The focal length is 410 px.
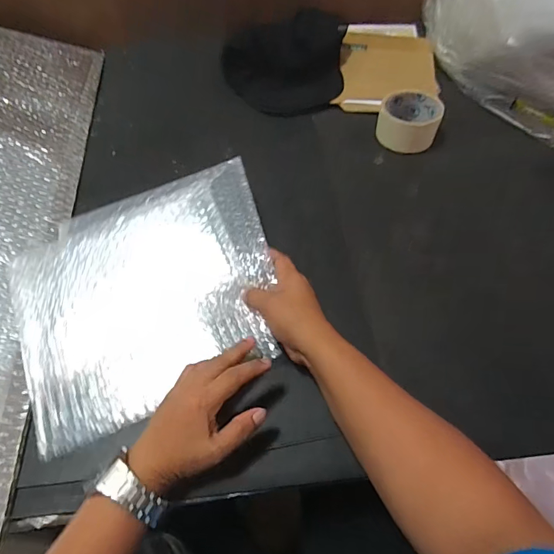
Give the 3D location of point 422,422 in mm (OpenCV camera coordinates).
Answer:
(109, 110, 310)

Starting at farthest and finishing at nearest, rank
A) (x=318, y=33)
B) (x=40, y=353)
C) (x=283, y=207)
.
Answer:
(x=318, y=33)
(x=283, y=207)
(x=40, y=353)

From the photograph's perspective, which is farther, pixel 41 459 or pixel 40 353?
pixel 40 353

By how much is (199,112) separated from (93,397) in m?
0.47

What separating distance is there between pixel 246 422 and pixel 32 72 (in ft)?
2.26

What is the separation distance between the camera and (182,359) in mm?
427

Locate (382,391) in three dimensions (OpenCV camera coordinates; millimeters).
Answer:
(85, 93, 333)

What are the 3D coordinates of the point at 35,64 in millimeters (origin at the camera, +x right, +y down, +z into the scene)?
(-413, -364, 695)

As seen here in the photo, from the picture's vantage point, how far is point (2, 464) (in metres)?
0.37

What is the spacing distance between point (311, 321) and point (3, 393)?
315 mm

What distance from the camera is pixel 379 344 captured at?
17.35 inches

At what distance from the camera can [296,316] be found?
15.18 inches

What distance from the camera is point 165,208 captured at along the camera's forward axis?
0.49 m

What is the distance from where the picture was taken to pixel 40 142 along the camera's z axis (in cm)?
60.1

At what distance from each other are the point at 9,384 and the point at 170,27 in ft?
2.14

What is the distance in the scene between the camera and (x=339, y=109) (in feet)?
2.20

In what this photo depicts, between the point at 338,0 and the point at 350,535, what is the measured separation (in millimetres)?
927

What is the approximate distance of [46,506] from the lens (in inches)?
14.36

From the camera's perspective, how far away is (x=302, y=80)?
658 millimetres

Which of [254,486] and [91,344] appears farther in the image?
[91,344]

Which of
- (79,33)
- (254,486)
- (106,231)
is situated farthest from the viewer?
(79,33)

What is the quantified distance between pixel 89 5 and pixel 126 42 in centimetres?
8.0

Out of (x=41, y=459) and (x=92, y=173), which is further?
(x=92, y=173)
